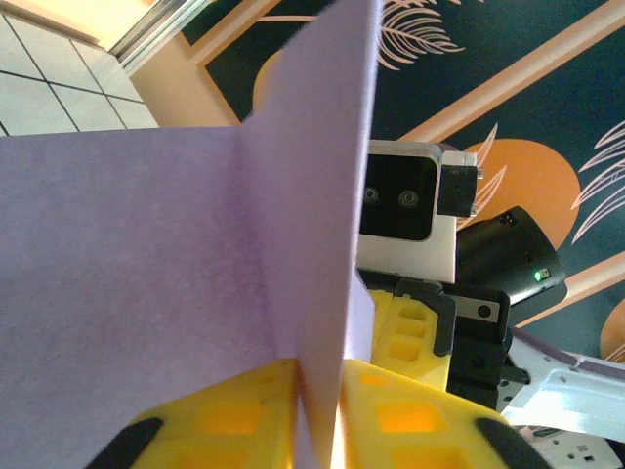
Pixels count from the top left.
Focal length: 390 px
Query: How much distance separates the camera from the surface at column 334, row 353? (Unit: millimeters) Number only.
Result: 83
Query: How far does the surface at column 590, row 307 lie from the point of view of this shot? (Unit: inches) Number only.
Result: 25.6
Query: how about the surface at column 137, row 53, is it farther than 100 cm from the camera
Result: no
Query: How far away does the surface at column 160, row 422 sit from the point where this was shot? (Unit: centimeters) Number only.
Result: 6.3
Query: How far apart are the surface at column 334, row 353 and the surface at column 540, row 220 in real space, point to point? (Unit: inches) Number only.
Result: 26.6
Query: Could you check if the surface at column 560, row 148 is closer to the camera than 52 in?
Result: yes
